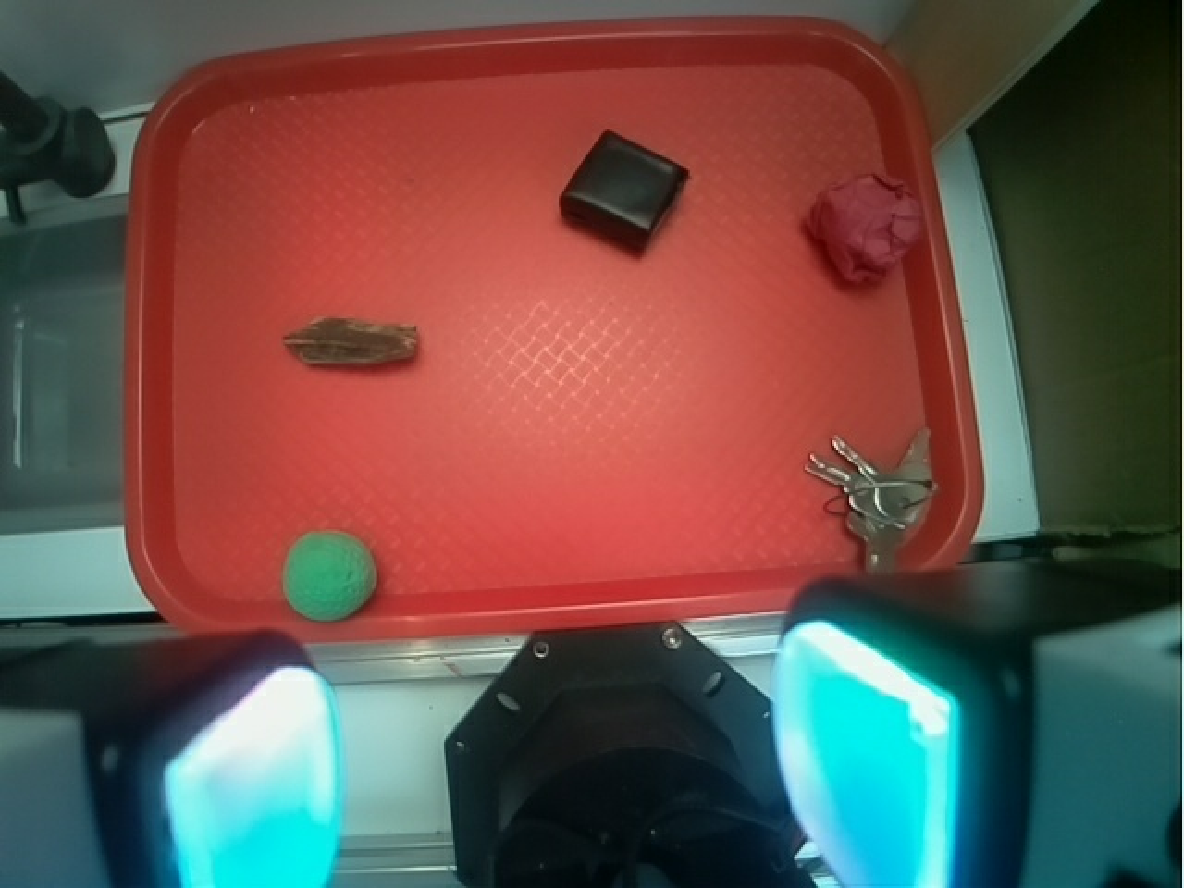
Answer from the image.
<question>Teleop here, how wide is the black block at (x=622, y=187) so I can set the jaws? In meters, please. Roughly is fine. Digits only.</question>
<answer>0.05</answer>
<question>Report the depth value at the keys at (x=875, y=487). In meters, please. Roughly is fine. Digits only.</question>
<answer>0.29</answer>
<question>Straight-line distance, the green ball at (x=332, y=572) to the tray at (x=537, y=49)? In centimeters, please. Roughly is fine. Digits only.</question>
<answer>28</answer>
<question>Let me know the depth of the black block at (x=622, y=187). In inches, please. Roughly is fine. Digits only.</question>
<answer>11</answer>
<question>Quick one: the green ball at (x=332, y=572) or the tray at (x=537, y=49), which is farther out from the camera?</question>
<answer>tray</answer>
